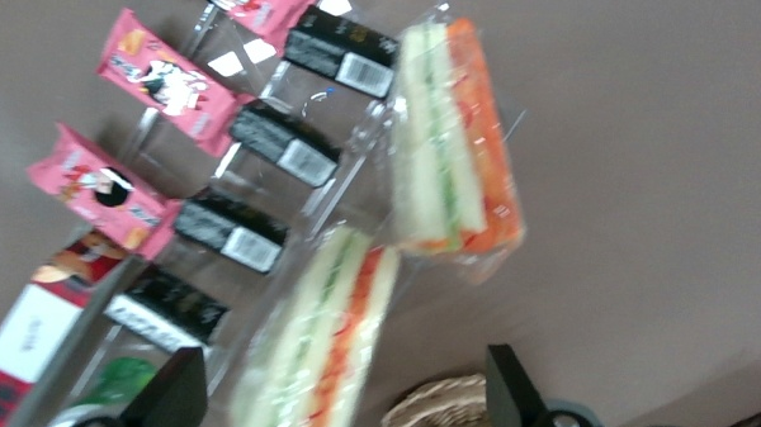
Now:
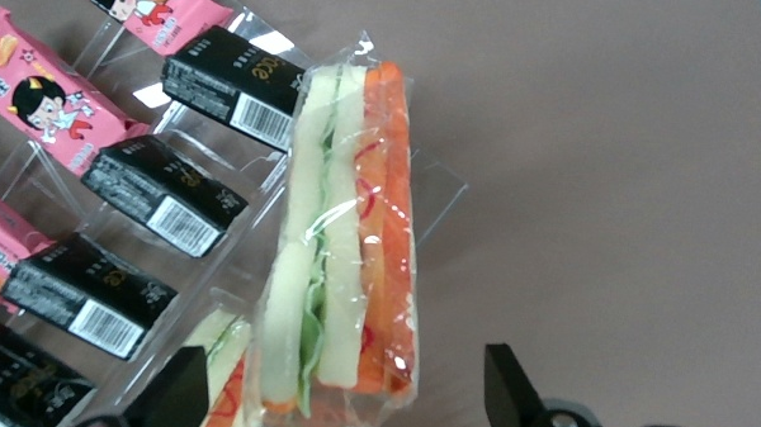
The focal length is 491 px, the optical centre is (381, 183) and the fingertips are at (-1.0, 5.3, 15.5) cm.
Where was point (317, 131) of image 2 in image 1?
[419, 72]
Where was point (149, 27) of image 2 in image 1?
[248, 12]
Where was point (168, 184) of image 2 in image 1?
[294, 130]
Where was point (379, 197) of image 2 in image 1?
[477, 111]
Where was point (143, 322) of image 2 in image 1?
[278, 243]
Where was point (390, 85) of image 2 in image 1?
[466, 35]
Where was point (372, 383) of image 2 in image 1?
[495, 230]
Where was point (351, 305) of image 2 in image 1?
[472, 182]
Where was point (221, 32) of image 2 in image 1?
[317, 9]
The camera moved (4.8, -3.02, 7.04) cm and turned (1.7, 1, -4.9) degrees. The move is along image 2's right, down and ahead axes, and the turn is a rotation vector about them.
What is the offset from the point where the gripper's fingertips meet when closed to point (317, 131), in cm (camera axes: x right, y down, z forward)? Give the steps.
Match in image 1: (419, 72)
Lens distortion: small
Without the rotation = (419, 72) rotated by (-1.7, -1, 4.9) degrees = (419, 91)
Parallax in x = 419 − 317 = 102 px
Pixels from centre = 419 − 381 = 38 px
Depth = (focal length × move right − pixels from centre × move ahead) ÷ parallax = (491 × 4.8 − 38 × 7.04) ÷ 102 = (2356.8 − 267.52) ÷ 102 = 2089.28 ÷ 102 = 20.5 cm
Right of the camera = (x − centre x) × depth ÷ focal length = (317 − 381) × 20.5 ÷ 491 = -2.7 cm
Down from the camera = (y − centre y) × depth ÷ focal length = (131 − 183) × 20.5 ÷ 491 = -2.2 cm
Offset = (right, down, depth) − fingertips = (-2.7, -2.2, 20.5) − (-1.0, 5.3, 15.5) = (-1.7, -7.5, 5.0) cm
Between the fingers? no
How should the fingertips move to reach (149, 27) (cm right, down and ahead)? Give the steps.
Match in image 1: (248, 12)
Lens distortion: small
Without the rotation = (248, 12) rotated by (-1.7, -1, 4.9) degrees = (255, 16)
Parallax in x = 255 − 149 = 106 px
Pixels from centre = 255 − 381 = -126 px
Depth = (focal length × move right − pixels from centre × move ahead) ÷ parallax = (491 × 4.8 − (-126) × 7.04) ÷ 106 = (2356.8 − (-887.04)) ÷ 106 = 3243.84 ÷ 106 = 30.6 cm
Right of the camera ≈ -14.7 cm
Down from the camera ≈ -9.9 cm
Offset = (right, down, depth) − fingertips = (-14.7, -9.9, 30.6) − (-1.0, 5.3, 15.5) = (-13.7, -15.2, 15.1) cm
Between the fingers? no
